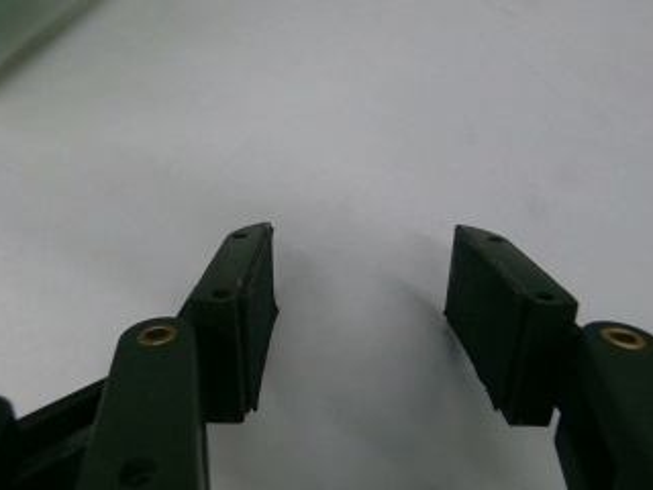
Compute the depth of pixel (288,162) in camera coordinates. In centimetres, please.
Answer:
Approximately 13.3cm.
How far is pixel (11,213) from me, looking through this camera? In centimetres, please.
Answer:
Roughly 11.5cm.
What is the depth value of pixel (307,323)? In centimetres, please.
Answer:
Around 10.8cm.
